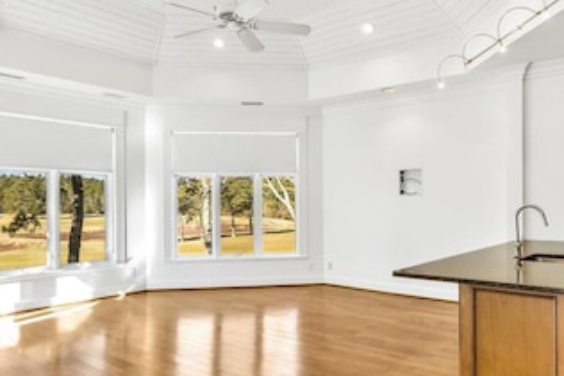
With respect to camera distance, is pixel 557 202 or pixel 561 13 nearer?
pixel 561 13

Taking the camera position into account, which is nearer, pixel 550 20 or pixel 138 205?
pixel 550 20

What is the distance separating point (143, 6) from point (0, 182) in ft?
9.28

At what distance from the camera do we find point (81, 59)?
6.37 metres

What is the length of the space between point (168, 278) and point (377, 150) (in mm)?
3707

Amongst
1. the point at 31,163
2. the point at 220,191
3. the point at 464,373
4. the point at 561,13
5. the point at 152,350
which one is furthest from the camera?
the point at 220,191

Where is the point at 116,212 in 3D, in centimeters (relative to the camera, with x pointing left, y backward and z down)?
(236, -744, 37)

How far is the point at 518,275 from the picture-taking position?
2.88 m

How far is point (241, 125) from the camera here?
775cm

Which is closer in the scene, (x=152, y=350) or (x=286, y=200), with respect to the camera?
(x=152, y=350)

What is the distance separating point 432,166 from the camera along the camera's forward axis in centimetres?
647

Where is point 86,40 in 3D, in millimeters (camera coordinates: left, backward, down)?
(2324, -6232, -1787)

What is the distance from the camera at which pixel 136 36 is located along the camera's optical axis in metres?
6.43

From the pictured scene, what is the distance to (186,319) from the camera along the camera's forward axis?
580 centimetres

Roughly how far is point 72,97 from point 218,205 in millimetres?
2524

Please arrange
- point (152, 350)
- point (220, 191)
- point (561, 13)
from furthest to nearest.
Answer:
point (220, 191)
point (152, 350)
point (561, 13)

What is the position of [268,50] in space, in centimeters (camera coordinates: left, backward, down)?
(15, -685, -188)

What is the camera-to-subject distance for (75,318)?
6.10 meters

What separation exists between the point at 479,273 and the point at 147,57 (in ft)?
18.0

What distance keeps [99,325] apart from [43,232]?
1.84 meters

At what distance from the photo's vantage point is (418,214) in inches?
261

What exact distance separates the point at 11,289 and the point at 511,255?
5.84 meters

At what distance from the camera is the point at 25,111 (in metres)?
6.57
